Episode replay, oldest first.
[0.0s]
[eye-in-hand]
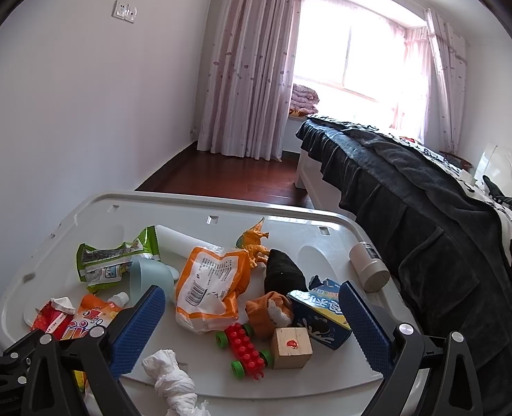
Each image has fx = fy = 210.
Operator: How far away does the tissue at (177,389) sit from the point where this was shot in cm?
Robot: 12.0
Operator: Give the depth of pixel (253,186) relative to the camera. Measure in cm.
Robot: 145.6
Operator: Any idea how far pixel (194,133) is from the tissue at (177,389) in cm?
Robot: 204.8
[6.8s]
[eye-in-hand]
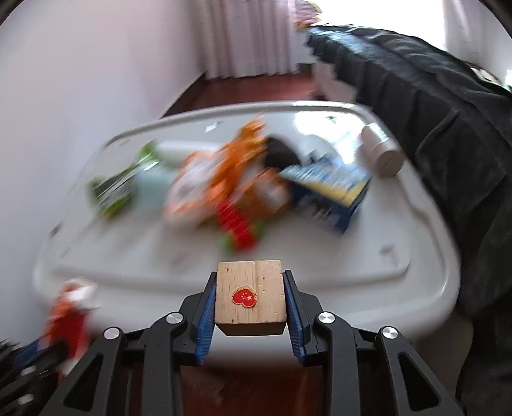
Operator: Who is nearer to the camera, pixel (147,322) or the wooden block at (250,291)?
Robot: wooden block at (250,291)
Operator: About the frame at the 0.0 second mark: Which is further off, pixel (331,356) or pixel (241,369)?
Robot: pixel (331,356)
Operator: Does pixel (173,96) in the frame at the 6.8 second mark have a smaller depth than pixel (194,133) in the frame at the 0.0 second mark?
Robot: Yes
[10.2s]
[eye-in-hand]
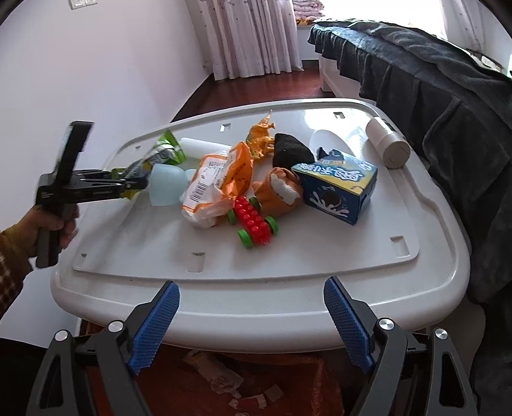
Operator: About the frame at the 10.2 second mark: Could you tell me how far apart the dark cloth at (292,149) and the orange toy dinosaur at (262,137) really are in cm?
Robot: 7.4
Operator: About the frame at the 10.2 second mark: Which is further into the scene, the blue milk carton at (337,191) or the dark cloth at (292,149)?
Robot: dark cloth
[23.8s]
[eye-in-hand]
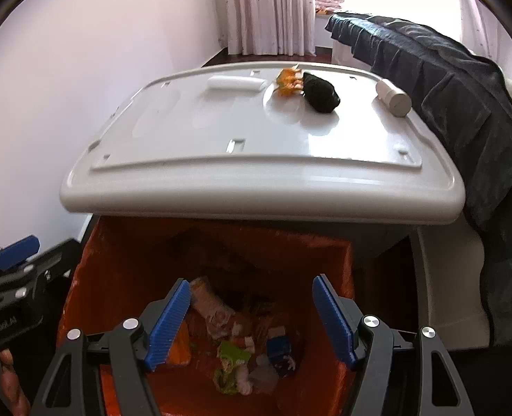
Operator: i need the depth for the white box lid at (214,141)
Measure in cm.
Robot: 26.4
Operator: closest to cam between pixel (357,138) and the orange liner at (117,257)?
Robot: pixel (357,138)
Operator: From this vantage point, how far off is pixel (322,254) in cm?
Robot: 22.9
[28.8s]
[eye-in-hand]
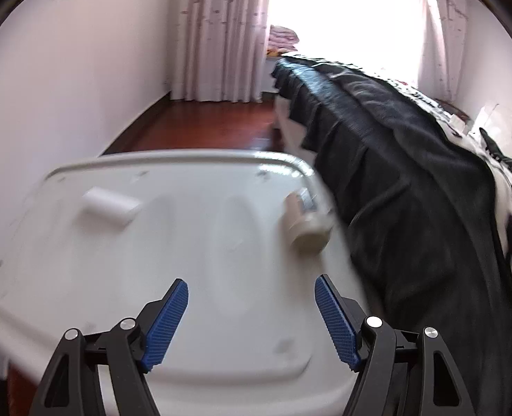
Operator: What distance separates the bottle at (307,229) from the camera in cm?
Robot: 24.4
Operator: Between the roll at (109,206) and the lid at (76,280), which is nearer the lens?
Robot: lid
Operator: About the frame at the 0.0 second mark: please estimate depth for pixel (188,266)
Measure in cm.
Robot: 25.2
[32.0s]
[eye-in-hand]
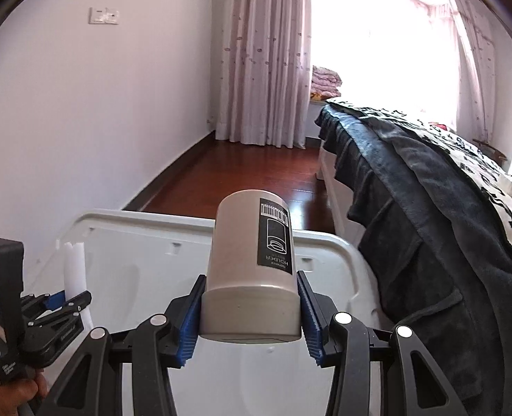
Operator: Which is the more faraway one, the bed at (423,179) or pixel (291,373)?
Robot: bed at (423,179)
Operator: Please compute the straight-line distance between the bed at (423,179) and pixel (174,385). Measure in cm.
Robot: 45.3
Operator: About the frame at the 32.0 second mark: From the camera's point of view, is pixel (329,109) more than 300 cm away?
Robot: No
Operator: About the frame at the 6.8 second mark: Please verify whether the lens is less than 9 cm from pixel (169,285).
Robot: No
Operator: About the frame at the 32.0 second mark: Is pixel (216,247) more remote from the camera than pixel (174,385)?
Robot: No
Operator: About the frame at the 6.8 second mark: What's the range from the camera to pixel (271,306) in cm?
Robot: 9.4
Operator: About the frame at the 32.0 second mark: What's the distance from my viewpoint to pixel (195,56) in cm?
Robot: 126.8
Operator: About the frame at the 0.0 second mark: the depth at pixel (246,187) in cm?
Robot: 143.0
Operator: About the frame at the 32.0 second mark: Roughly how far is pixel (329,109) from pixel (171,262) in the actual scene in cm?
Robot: 109.5
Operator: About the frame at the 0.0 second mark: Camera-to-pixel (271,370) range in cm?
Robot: 17.4
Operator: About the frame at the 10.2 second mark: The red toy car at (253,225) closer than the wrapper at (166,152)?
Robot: Yes
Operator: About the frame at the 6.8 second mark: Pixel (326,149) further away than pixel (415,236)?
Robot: Yes
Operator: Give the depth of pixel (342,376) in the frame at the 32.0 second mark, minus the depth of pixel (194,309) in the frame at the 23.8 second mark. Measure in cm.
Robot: -39.2
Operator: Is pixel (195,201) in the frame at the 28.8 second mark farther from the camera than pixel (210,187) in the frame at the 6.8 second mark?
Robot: Yes
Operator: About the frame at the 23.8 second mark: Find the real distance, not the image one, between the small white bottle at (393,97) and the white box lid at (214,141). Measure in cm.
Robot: 30.5
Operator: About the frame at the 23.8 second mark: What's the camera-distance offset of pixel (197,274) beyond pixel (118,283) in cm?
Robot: 13.7
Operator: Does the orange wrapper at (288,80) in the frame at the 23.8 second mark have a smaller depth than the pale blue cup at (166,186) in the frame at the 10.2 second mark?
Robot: No
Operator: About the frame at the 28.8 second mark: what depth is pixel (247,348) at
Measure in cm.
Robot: 17.7
